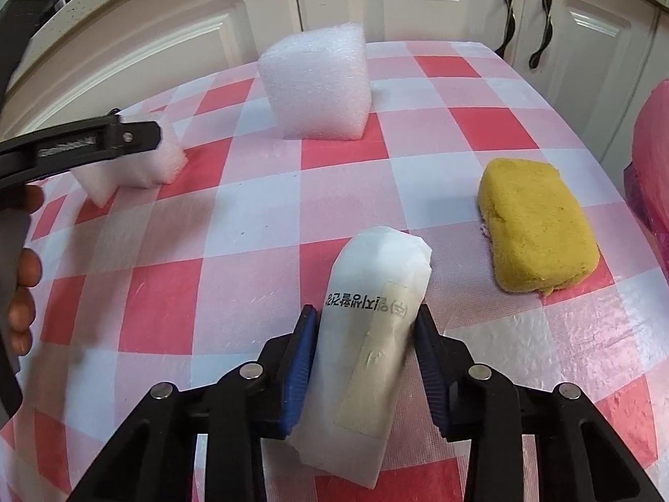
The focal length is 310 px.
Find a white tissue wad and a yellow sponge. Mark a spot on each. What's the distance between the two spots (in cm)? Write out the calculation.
White tissue wad: pixel (380, 273), depth ≈ 10.9 cm
Yellow sponge: pixel (545, 249), depth ≈ 11.1 cm
Offset in the image plane ≈ 7.0 cm
Depth offset = 11.1 - 10.9 = 0.2 cm
Straight-line distance = √(offset in the image plane² + depth offset²) = √(7.0² + 0.2²) = 7.0 cm
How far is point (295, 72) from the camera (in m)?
0.157
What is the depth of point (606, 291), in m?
0.127
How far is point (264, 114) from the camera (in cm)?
23.0
